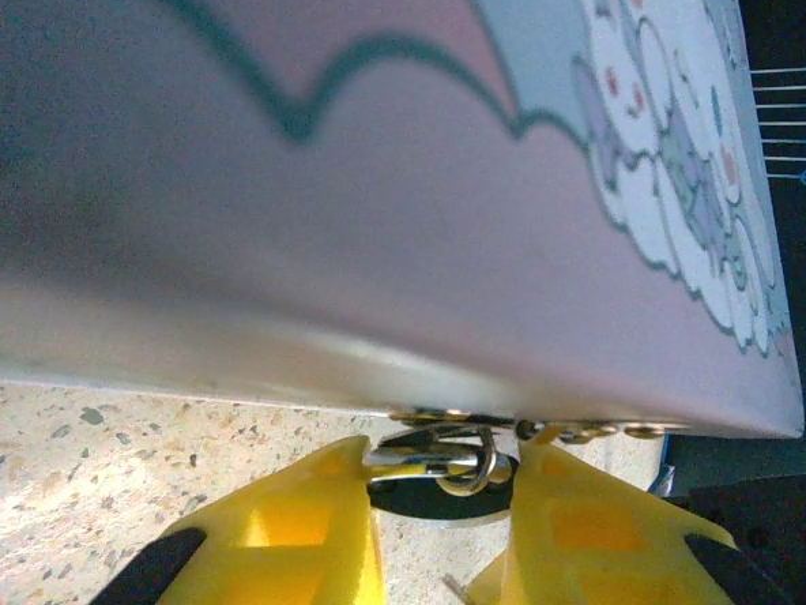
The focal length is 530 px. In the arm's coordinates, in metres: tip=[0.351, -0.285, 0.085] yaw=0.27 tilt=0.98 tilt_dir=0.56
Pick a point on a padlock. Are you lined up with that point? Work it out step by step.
Padlock: at (436, 495)
Spot straight below the gripper: (442, 472)
Error right in the image ≈ -0.006 m
Error up in the image ≈ 0.000 m
Image right, in the arm's axes = (cos(yaw), sin(yaw)) = (cos(0.27), sin(0.27)) = (0.964, 0.267)
Image up, in the arm's axes = (-sin(yaw), cos(yaw)) = (-0.267, 0.964)
Move = error right × image right + error up × image up = -0.006 × (0.964, 0.267) + 0.000 × (-0.267, 0.964) = (-0.006, -0.002) m
Goal = tip + move = (0.351, -0.285) + (-0.006, -0.002) = (0.345, -0.287) m
Length of the move = √((-0.006)² + (-0.002)²) = 0.006 m
Lined up (within 0.02 m)? 0.006 < 0.02, so yes
